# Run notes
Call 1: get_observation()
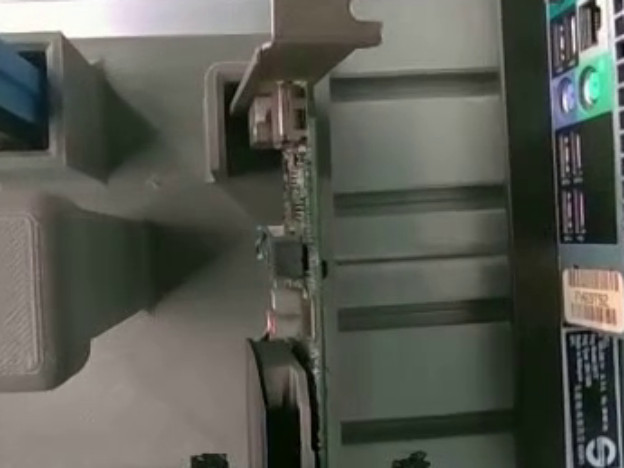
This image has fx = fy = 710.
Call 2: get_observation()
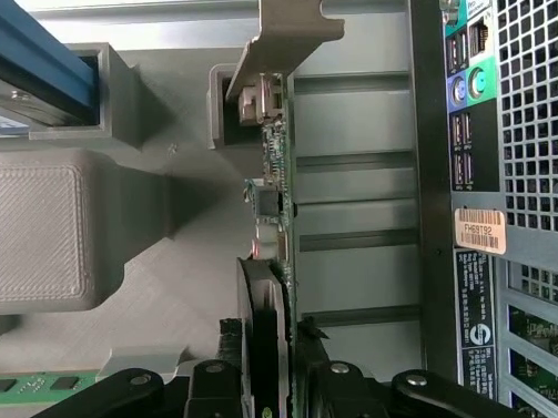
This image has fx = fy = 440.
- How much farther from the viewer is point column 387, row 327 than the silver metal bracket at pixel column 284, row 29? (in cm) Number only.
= 13.3
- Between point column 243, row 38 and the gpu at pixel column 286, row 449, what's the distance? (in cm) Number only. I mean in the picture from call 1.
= 14.0
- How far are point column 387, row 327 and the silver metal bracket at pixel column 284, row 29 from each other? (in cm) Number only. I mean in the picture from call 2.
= 17.5
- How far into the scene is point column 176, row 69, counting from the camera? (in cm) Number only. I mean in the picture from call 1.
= 23.9
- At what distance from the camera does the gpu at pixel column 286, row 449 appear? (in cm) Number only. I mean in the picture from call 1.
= 16.4
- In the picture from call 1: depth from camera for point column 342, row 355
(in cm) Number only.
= 24.7
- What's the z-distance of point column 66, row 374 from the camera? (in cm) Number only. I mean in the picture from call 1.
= 10.2
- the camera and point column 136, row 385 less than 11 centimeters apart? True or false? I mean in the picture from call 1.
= false
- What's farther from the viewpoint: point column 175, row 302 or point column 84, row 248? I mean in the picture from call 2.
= point column 175, row 302
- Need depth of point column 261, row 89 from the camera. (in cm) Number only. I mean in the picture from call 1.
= 16.5
